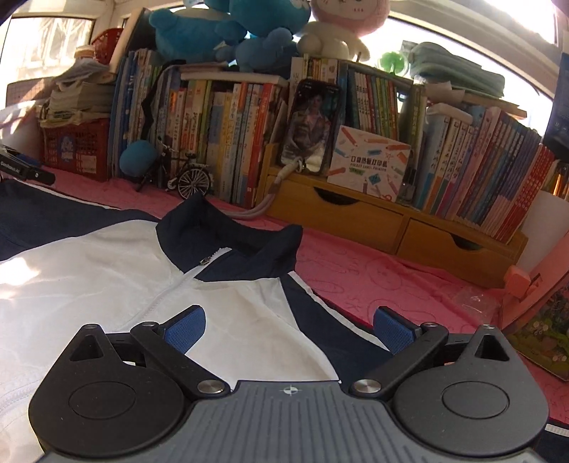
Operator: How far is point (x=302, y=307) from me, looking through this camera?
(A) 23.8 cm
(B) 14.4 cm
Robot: (A)
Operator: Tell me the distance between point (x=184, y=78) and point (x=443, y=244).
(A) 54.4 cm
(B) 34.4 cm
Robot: (A)
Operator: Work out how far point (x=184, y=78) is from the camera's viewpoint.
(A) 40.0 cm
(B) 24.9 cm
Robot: (A)
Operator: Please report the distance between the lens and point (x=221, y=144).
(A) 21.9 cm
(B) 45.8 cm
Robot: (B)
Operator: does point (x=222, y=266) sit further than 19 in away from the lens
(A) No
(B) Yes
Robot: (A)
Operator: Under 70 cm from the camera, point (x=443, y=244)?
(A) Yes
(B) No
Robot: (A)
